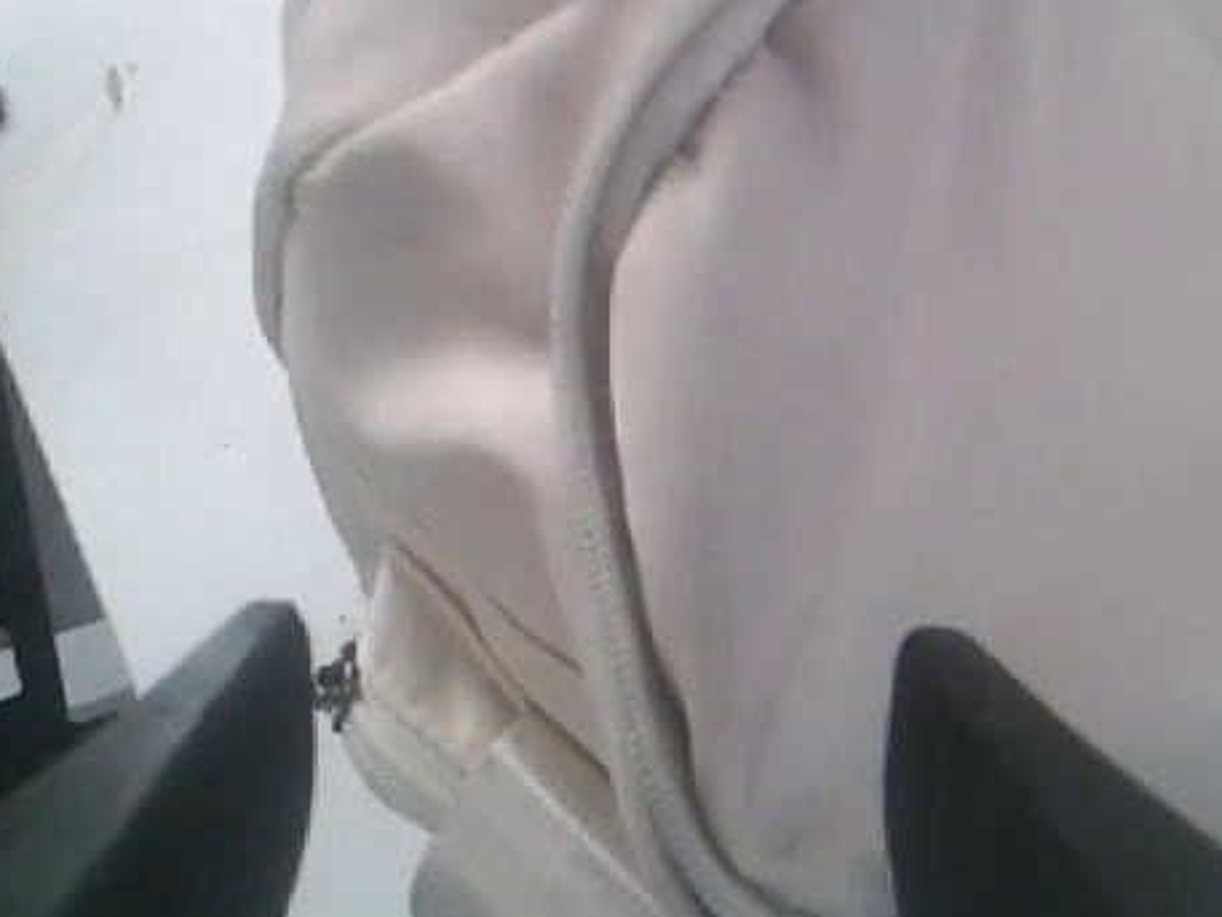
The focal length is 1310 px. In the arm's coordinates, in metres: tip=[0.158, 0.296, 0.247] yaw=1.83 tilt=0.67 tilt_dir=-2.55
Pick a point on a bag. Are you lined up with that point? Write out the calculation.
Bag: at (843, 215)
Going straight down, the gripper lands at: (713, 727)
Error right in the image ≈ 0.021 m
Error up in the image ≈ 0.081 m
Image right, in the arm's axes = (cos(yaw), sin(yaw)) = (cos(1.83), sin(1.83)) = (-0.256, 0.967)
Image up, in the arm's axes = (-sin(yaw), cos(yaw)) = (-0.967, -0.256)
Move = error right × image right + error up × image up = 0.021 × (-0.256, 0.967) + 0.081 × (-0.967, -0.256) = (-0.084, 0.000) m
Goal = tip + move = (0.158, 0.296) + (-0.084, 0.000) = (0.074, 0.296) m
Length of the move = √((-0.084)² + 0.000²) = 0.084 m
Lined up (within 0.02 m)? 0.084 ≥ 0.02, so no
